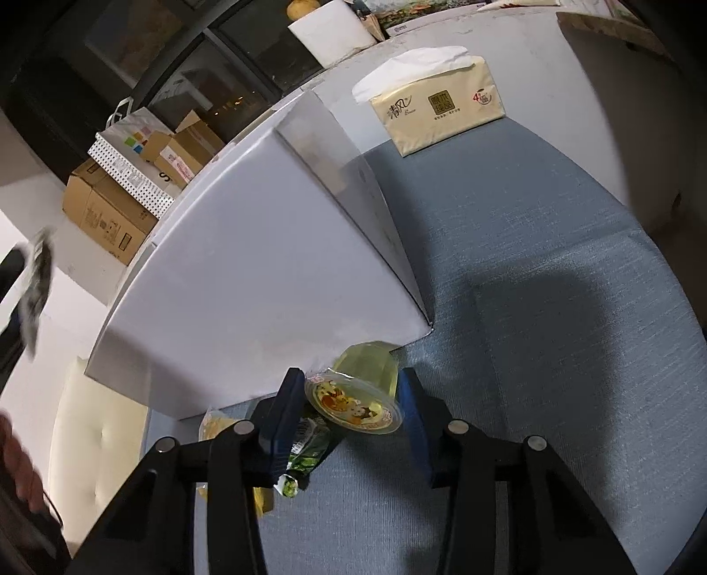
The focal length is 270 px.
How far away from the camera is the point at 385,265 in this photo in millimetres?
100

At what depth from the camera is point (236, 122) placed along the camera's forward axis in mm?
752

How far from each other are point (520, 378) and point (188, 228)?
0.466 ft

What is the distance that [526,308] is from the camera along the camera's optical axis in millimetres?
113

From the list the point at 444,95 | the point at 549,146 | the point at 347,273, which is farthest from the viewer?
the point at 444,95

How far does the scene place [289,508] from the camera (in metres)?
0.122

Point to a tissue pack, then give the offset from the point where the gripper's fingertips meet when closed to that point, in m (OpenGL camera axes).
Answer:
(437,110), offset (0.087, 0.230, -0.079)

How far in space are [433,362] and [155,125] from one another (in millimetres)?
1138

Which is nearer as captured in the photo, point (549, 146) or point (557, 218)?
point (557, 218)

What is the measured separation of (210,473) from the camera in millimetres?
52

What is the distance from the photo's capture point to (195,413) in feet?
0.699

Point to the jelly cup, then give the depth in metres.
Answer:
(355, 396), 0.102 metres

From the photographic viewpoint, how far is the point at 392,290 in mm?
108

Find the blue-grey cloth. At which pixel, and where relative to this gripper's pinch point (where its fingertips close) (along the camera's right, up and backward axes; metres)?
(530, 309), offset (0.088, 0.035, 0.018)

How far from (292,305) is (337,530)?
115mm

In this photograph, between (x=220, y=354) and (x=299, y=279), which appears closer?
(x=299, y=279)

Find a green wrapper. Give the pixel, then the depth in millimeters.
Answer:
[305, 464], 123 millimeters

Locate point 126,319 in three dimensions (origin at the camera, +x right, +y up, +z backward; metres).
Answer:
(-0.112, -0.007, -0.103)

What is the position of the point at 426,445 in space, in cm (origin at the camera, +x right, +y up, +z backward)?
(2.2, -4.0, -6.8)

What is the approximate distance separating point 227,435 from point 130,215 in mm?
915

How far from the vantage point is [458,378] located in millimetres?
117
